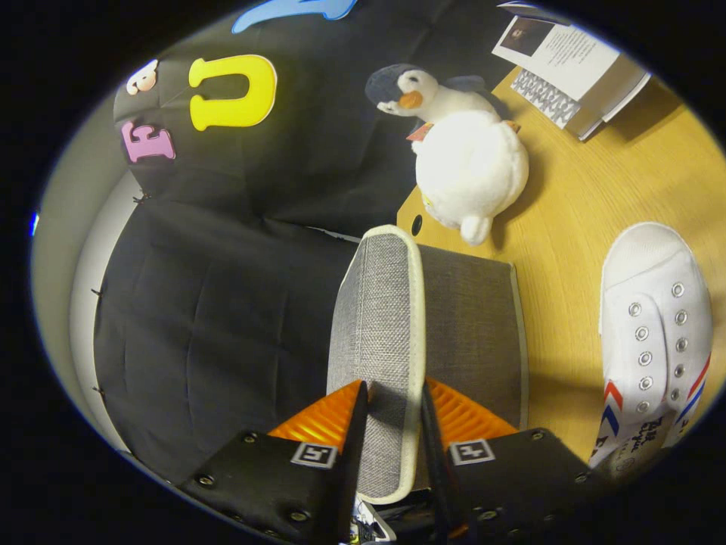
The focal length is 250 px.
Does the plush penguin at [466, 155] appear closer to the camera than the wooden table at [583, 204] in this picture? no
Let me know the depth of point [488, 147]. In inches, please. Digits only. 8.0
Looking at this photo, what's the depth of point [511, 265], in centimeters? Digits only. 25.0
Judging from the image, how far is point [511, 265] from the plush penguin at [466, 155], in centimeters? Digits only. 15.3
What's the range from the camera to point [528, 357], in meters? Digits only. 0.201
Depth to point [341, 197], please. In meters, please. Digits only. 0.867
